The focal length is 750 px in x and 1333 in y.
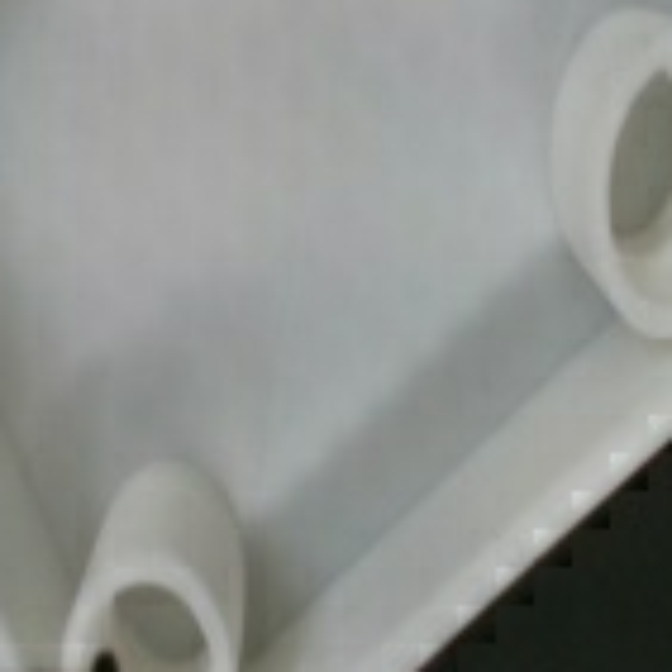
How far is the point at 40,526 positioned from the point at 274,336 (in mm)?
54

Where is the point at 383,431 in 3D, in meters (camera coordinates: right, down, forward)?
(0.011, 0.012, 0.167)

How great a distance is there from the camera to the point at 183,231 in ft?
0.525

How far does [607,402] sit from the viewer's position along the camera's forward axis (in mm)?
145

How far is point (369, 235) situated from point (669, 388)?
6.3 centimetres

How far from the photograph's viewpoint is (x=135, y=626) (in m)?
0.171

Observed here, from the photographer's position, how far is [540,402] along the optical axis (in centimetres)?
16.2

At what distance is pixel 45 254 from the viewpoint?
160mm

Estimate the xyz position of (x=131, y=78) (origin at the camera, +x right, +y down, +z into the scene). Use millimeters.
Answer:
(-41, -29, 155)

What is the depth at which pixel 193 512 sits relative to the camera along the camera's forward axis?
0.512 ft

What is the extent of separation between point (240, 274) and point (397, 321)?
0.112ft

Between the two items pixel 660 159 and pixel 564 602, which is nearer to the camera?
pixel 660 159

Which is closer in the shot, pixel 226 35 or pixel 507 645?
pixel 226 35

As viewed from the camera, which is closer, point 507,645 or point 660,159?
point 660,159

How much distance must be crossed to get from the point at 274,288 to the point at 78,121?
43mm

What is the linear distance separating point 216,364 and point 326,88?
0.041 meters

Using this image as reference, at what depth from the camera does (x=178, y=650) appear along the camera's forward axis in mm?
172

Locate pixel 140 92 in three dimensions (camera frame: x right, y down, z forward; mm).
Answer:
(-39, -28, 156)

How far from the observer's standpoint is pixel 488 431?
16.7 cm

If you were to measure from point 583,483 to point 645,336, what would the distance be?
0.94 inches

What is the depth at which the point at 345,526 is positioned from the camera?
6.70 inches
